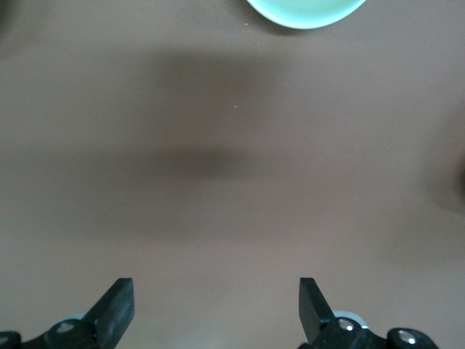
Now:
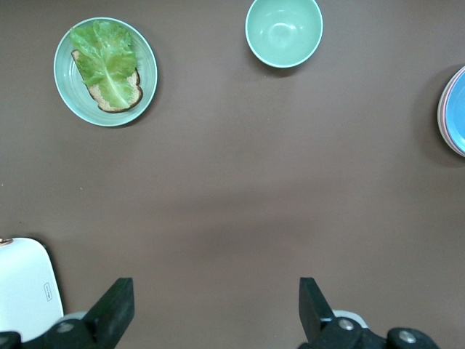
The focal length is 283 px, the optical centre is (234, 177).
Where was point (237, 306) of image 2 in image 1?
[147, 329]
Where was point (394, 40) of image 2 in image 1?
out of view
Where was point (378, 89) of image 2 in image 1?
[424, 96]
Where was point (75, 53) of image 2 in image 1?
out of view
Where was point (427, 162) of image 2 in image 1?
[437, 211]
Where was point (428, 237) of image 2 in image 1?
[396, 288]
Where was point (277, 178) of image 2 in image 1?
[228, 199]
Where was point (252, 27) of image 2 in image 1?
out of view
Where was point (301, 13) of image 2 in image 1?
out of view
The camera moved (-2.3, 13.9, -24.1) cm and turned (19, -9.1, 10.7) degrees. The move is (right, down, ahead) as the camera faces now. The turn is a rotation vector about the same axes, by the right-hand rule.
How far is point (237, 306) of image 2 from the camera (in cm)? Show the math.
Match in image 1: (147, 329)
Lens distortion: small
Without the rotation = (147, 329) rotated by (-19, 9.1, -10.7) degrees = (223, 489)
Parallax in y = 489 − 306 = 183 px
Pixels from centre = 489 − 177 = 312 px
Depth = (focal length × move down − pixels from centre × move ahead) ÷ parallax = (283 × 13.9 − 312 × (-24.1)) ÷ 183 = (3933.7 − (-7519.2)) ÷ 183 = 11452.9 ÷ 183 = 62.6 cm
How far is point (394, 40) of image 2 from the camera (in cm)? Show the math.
Match in image 1: out of view, so can't triangulate
Estimated depth ≈ 52.9 cm
